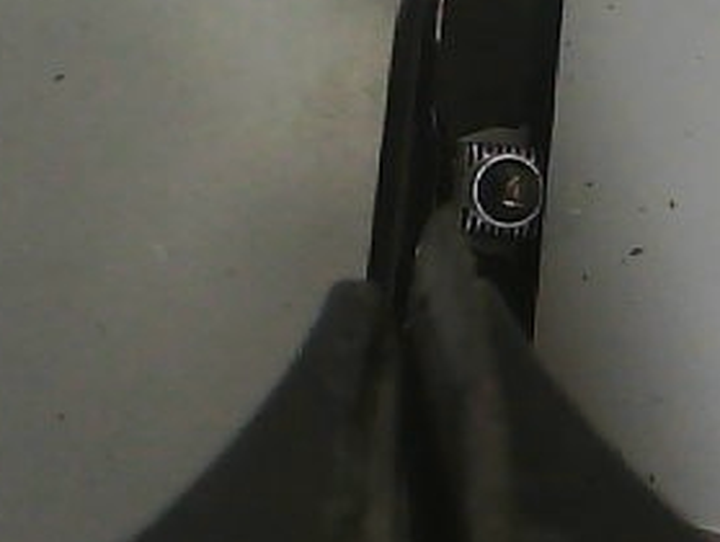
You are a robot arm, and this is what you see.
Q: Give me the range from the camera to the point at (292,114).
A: 1.007m
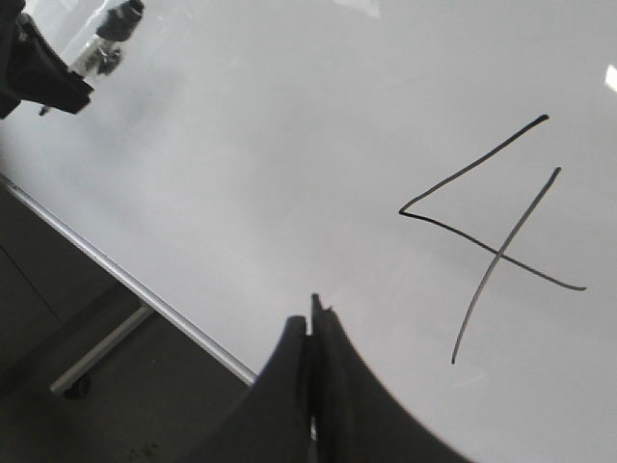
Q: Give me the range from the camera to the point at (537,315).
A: 0.328m
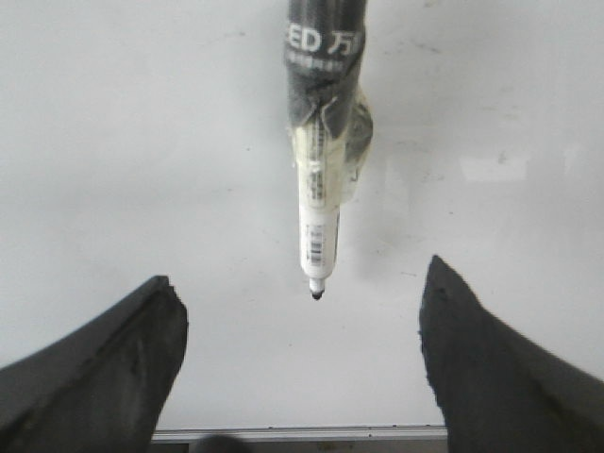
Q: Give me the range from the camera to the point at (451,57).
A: 0.148m
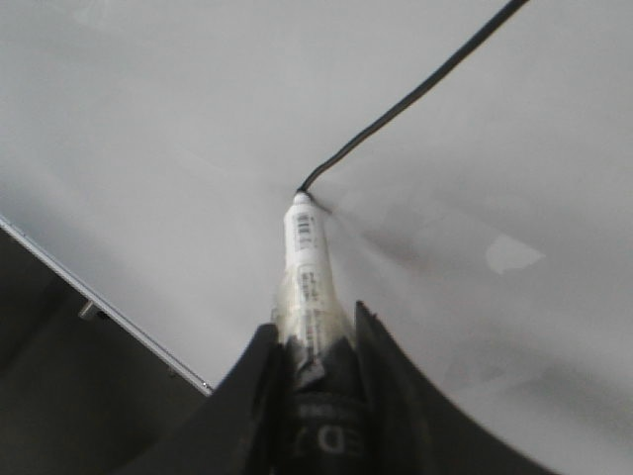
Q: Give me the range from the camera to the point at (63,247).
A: 0.423m
